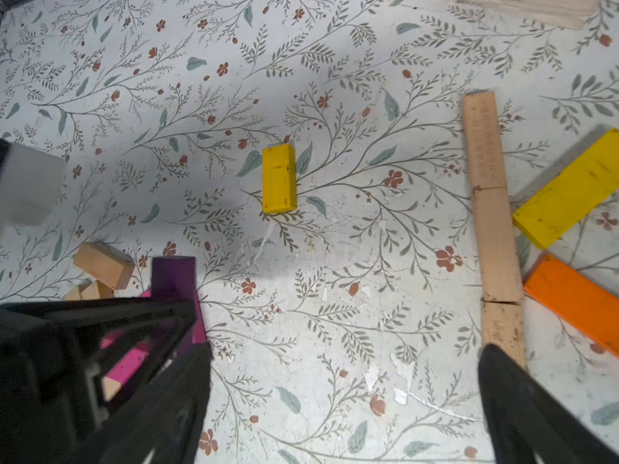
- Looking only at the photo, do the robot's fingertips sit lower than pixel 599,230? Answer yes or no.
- Yes
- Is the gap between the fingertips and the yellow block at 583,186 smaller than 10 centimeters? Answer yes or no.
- No
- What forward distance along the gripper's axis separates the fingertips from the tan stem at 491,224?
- 0.126 meters
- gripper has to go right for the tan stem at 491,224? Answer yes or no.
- Yes
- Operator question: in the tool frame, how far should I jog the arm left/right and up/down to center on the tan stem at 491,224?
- 0.105 meters right; 0.033 meters down
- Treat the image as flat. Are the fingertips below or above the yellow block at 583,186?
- Below
